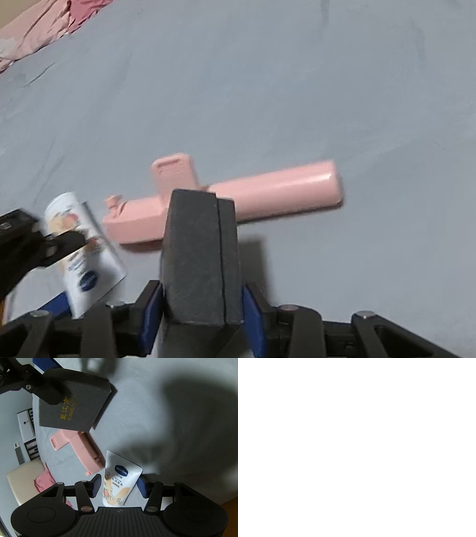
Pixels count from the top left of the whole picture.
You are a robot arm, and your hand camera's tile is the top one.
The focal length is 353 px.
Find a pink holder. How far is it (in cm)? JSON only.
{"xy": [256, 197], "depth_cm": 21.9}
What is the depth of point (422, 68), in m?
0.249
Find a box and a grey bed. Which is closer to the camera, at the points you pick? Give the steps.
Box: pixel (201, 248), depth ≈ 13.9 cm
Grey bed: pixel (351, 56), depth ≈ 29.5 cm
Compare the depths: 13.9 < 29.5
Closer: box
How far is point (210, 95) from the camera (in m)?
0.349
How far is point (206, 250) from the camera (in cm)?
13.9
